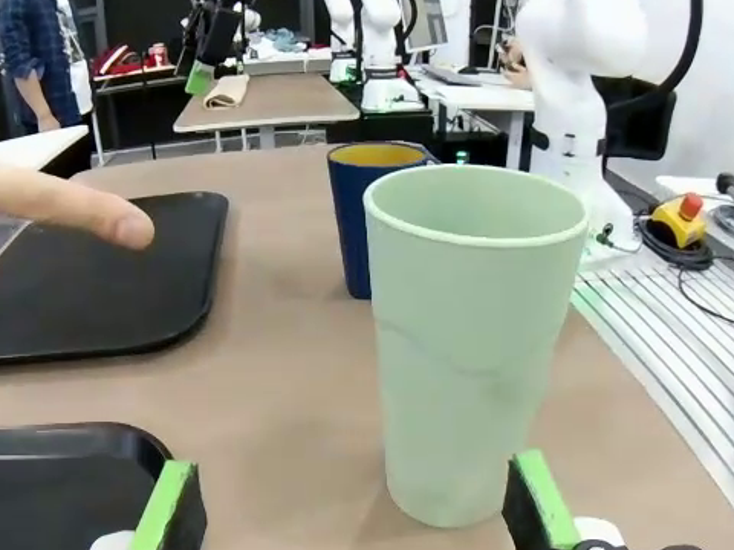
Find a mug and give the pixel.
(350, 231)
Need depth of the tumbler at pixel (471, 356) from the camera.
198 mm.
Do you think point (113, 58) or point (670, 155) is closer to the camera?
Point (670, 155).
